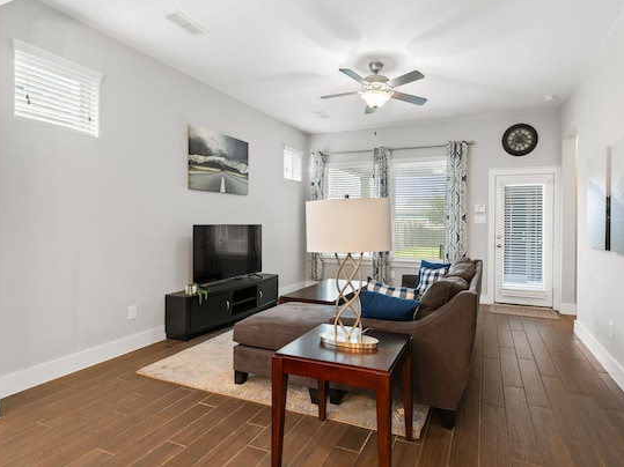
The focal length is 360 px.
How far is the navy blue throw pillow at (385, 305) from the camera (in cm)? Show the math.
Opposite edges: (359, 297), (417, 309)
Actual size ≈ 37.9 cm
Apparent size = √((417 − 359)² + (309 − 297)²) = 59 px
Depth = focal length × actual size / apparent size = 360 × 37.9 / 59 = 231.3 cm
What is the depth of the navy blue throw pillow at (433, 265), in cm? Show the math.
Opposite edges: (420, 263), (449, 267)
Actual size ≈ 34.3 cm
Apparent size = √((449 − 420)² + (267 − 263)²) = 29 px
Depth = focal length × actual size / apparent size = 360 × 34.3 / 29 = 425.8 cm
